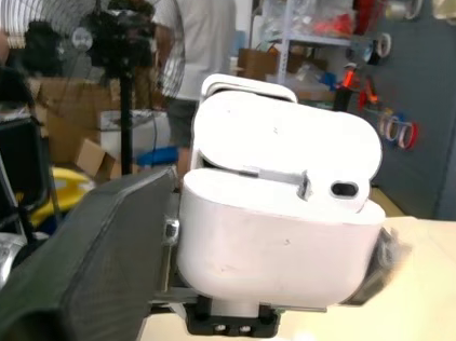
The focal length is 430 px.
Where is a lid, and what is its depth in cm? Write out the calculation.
Pixel: (245, 132)
Endpoints: (193, 128), (379, 139)
Size in pixels = sqrt((379 - 193)^2 + (139 - 128)^2) = 186 px
Real size ≈ 5.3 cm
Distance from the camera = focal length * real size / size in pixels = 430 * 5.3 / 186 = 12.3 cm
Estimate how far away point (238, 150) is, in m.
0.113
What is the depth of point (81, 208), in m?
0.072
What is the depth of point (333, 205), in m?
0.107
